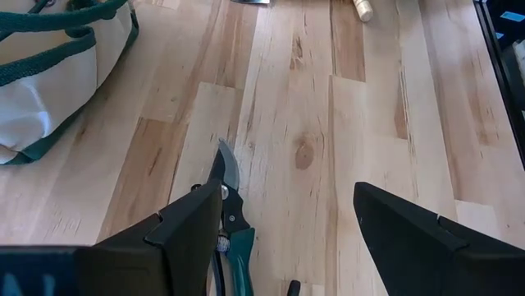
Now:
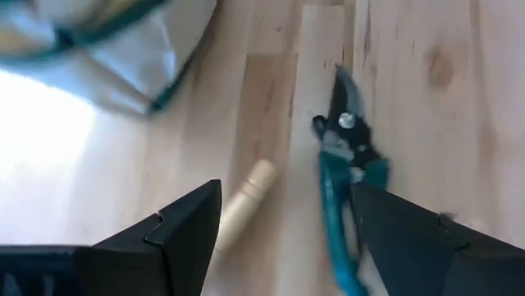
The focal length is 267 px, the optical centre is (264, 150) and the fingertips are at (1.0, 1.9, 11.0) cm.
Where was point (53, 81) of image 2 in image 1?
out of view
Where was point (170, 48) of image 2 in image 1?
[43, 108]
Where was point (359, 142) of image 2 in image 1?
[230, 213]
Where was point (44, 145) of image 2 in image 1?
out of view
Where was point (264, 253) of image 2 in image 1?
out of view
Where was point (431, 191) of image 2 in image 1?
[286, 262]
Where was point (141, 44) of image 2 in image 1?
[6, 105]
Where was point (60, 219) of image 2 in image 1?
out of view
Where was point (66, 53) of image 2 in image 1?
out of view
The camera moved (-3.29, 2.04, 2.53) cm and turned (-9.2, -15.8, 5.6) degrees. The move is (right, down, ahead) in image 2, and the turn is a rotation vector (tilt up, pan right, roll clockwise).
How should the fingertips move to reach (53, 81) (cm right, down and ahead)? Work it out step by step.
Same point in image 1: out of view, so can't triangulate
Estimated depth ≈ 16.1 cm
Right of the camera ≈ -12.9 cm
Down from the camera ≈ -4.2 cm
From the fingertips = (right, down, depth) - fingertips = (-12.9, -4.2, 16.1) - (1.0, 1.9, 11.0) = (-13.9, -6.1, 5.1) cm
Would the fingertips close on that exact spot? no
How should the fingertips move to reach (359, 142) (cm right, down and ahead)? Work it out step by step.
Same point in image 1: (230, 213)
Lens distortion: small
Without the rotation = (230, 213) rotated by (9.2, 15.8, -5.6) degrees = (308, 168)
Parallax in x = 308 - 359 = -51 px
Pixels from centre = 308 - 264 = 44 px
Depth = (focal length × move right - pixels from centre × move ahead) / parallax = (267 × (-3.29) - 44 × 2.53) / (-51) = (-878.43 - 111.32) / (-51) = -989.75 / (-51) = 19.4 cm
Right of the camera = (x - centre x) × depth / focal length = (359 - 264) × 19.4 / 267 = 6.9 cm
Down from the camera = (y - centre y) × depth / focal length = (142 - 150) × 19.4 / 267 = -0.6 cm
From the fingertips = (right, down, depth) - fingertips = (6.9, -0.6, 19.4) - (1.0, 1.9, 11.0) = (5.9, -2.5, 8.4) cm
Would the fingertips close on that exact spot? no
